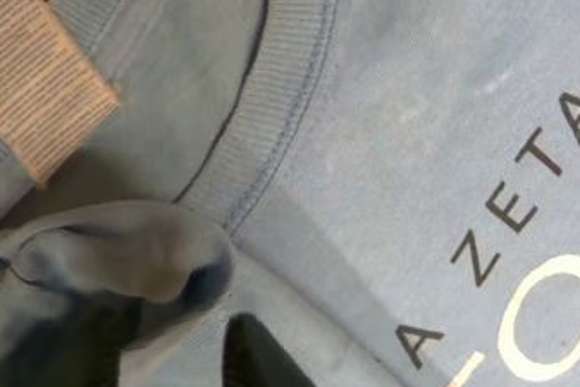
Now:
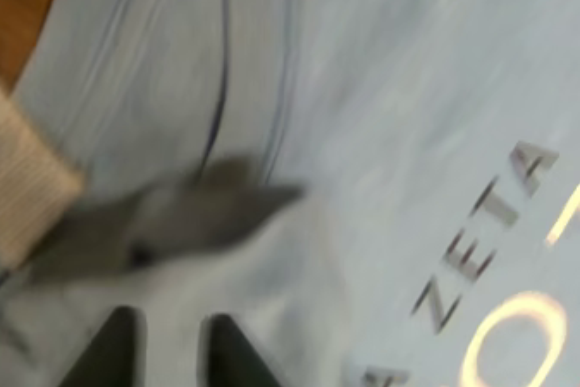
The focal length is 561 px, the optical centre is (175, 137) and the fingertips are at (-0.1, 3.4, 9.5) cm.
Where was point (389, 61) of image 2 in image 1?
out of view
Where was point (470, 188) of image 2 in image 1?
[515, 133]
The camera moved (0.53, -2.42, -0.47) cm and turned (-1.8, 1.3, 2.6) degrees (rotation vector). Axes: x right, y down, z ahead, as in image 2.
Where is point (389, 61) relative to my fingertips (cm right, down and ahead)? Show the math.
Same point in image 1: out of view, so can't triangulate
Depth ~ 14.5 cm
Right of the camera = (x - centre x) * depth / focal length = (389 - 175) * 14.5 / 561 = 5.5 cm
Down from the camera = (y - centre y) * depth / focal length = (61 - 137) * 14.5 / 561 = -2.0 cm
Offset = (right, down, depth) - fingertips = (5.5, -2.0, 14.5) - (-0.1, 3.4, 9.5) = (5.6, -5.4, 5.0) cm
Between the fingers? no
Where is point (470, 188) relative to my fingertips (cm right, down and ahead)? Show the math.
Same point in image 1: (515, 133)
Lens distortion: small
Corrected for the turn = (515, 133) rotated by (1.8, -1.3, -2.6) degrees = (497, 101)
Shift in y = 101 - 188 = -87 px
Pixels from centre = 101 - 137 = -36 px
Depth = (focal length * move down - pixels from centre * move ahead) / shift = (561 * (-2.42) - (-36) * (-0.47)) / (-87) = (-1357.62 - 16.92) / (-87) = -1374.54 / (-87) = 15.8 cm
Right of the camera = (x - centre x) * depth / focal length = (470 - 175) * 15.8 / 561 = 8.3 cm
Down from the camera = (y - centre y) * depth / focal length = (188 - 137) * 15.8 / 561 = 1.4 cm
Offset = (right, down, depth) - fingertips = (8.3, 1.4, 15.8) - (-0.1, 3.4, 9.5) = (8.4, -2.0, 6.3) cm
Between the fingers? no
